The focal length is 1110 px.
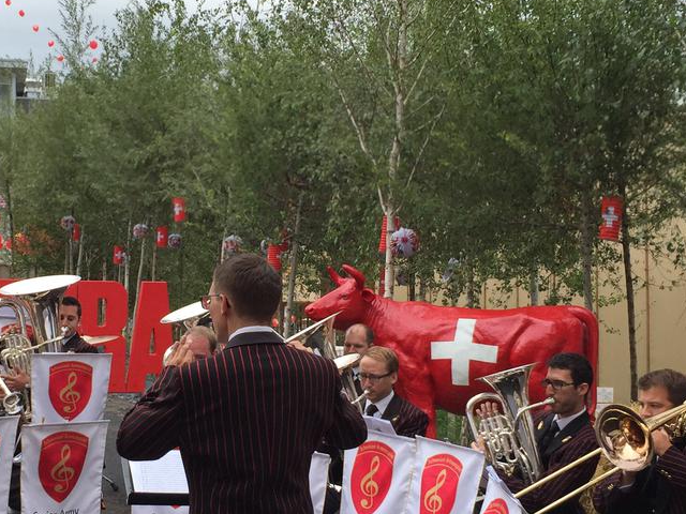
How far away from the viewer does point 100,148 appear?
2218 cm

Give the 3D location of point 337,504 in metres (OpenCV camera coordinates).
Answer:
(-0.04, 1.58, 7.12)

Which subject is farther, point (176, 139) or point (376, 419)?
point (176, 139)

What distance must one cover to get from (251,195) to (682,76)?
7746mm

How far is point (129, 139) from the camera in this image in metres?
21.8

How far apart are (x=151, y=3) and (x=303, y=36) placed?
911 cm

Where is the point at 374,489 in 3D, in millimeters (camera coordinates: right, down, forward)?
(169, 1275, 6127)

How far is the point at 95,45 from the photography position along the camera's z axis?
25290mm

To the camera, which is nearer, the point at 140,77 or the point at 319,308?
the point at 319,308

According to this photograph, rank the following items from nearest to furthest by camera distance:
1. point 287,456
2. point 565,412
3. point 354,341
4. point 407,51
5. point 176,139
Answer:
point 287,456 < point 565,412 < point 354,341 < point 407,51 < point 176,139

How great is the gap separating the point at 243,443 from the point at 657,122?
819 cm

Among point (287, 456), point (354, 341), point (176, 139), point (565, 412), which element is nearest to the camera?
point (287, 456)

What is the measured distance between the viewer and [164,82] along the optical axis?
2193 centimetres

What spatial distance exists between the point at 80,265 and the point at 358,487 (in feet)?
74.1

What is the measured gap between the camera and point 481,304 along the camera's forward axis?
752 inches

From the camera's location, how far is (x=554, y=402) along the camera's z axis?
628 centimetres

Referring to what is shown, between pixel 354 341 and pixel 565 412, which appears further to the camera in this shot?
pixel 354 341

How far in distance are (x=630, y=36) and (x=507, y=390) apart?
4520 mm

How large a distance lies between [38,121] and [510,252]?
16.9 metres

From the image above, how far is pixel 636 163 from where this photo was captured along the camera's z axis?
10778 mm

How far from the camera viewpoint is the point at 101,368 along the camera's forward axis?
7.91 meters

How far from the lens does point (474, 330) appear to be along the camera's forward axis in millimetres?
9311

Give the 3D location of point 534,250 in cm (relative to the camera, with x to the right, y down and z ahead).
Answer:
(201, -7, 1207)
